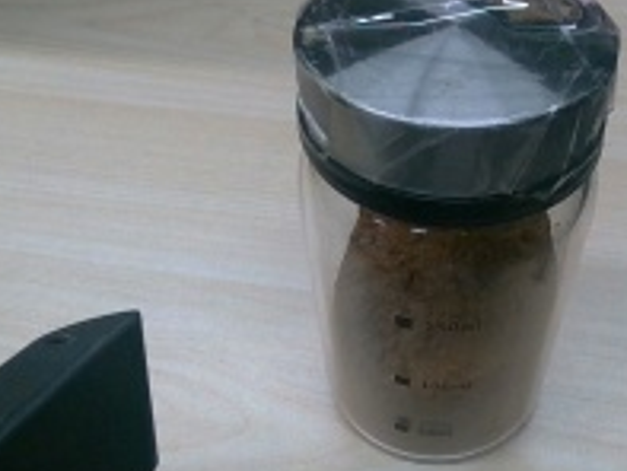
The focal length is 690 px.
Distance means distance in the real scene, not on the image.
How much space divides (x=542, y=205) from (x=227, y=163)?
151 mm

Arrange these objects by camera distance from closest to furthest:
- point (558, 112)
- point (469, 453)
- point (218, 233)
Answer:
point (558, 112), point (469, 453), point (218, 233)

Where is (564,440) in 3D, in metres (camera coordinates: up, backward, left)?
(-0.048, -0.153, -0.059)

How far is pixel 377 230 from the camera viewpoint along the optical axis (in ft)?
0.345

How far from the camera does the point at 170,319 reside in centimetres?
19.2

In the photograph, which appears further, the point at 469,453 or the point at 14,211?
the point at 14,211

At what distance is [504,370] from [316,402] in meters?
0.055

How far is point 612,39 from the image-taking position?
0.319 ft

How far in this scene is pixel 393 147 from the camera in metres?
0.093

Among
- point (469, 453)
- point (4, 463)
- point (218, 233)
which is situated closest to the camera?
point (4, 463)

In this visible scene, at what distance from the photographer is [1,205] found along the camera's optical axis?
0.232 m

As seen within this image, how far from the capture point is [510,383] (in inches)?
5.28

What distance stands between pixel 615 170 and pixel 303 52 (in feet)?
0.494

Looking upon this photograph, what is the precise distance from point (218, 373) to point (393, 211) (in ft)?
0.308

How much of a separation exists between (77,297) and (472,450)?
0.383 ft

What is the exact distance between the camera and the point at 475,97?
9.1cm

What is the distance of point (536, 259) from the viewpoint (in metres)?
0.109

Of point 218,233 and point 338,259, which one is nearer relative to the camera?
point 338,259

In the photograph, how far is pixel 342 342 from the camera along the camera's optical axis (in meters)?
0.136

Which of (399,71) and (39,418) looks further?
(399,71)

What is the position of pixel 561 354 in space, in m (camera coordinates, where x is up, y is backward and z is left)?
(-0.031, -0.169, -0.064)

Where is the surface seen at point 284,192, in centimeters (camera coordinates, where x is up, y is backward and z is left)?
(1.3, -22.3, 0.8)

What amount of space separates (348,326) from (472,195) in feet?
0.145
